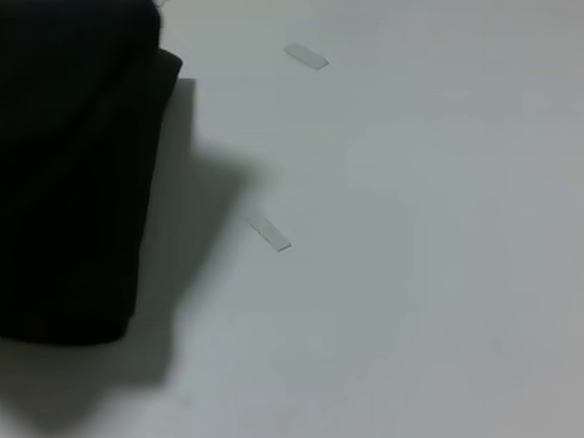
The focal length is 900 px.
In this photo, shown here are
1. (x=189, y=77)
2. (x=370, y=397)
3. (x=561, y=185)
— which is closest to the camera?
(x=370, y=397)

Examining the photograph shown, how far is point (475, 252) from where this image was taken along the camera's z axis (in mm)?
485

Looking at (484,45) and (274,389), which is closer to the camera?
(274,389)

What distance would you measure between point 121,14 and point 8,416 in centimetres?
20.7

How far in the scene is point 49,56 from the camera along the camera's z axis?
1.444 feet

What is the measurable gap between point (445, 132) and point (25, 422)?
289 mm

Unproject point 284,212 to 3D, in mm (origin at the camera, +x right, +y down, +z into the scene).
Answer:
(-4, -4, 505)

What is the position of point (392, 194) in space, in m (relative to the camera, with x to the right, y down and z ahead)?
(0.057, -0.014, 0.513)

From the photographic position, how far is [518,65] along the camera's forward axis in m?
0.58

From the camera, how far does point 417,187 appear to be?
51.6cm

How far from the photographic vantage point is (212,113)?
1.830 feet

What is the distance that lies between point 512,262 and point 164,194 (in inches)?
7.65

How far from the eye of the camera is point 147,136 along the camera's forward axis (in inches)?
19.31

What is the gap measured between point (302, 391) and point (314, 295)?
0.06 metres

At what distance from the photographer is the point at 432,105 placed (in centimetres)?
56.0

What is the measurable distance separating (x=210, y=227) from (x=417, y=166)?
0.13 metres

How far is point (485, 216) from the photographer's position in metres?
0.50

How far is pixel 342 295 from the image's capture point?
468mm

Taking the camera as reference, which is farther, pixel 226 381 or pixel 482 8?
pixel 482 8

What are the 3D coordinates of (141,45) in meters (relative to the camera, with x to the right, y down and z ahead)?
(-0.078, -0.090, 0.463)

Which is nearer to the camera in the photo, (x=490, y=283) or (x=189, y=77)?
(x=490, y=283)

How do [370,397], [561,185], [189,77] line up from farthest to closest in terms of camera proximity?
[189,77]
[561,185]
[370,397]

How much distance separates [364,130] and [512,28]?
0.457 ft
